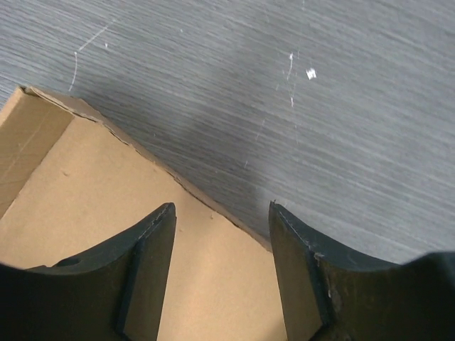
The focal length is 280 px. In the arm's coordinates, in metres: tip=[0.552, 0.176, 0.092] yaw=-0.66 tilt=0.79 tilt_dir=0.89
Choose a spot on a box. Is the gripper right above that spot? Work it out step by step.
Box: pixel (78, 181)
Where the gripper would land: (219, 189)
Error right in the image ~ -0.112 m
Error up in the image ~ 0.006 m
Image right, in the arm's axes = (cos(yaw), sin(yaw)) = (cos(-0.66), sin(-0.66)) = (0.790, -0.613)
Image up, in the arm's axes = (-sin(yaw), cos(yaw)) = (0.613, 0.790)
Move = error right * image right + error up * image up = -0.112 * (0.790, -0.613) + 0.006 * (0.613, 0.790) = (-0.085, 0.073) m
New position = tip + move = (0.552, 0.176) + (-0.085, 0.073) = (0.467, 0.249) m
Length of the move = sqrt((-0.085)**2 + 0.073**2) = 0.112 m
Lined up (within 0.02 m)? 0.112 >= 0.02, so no
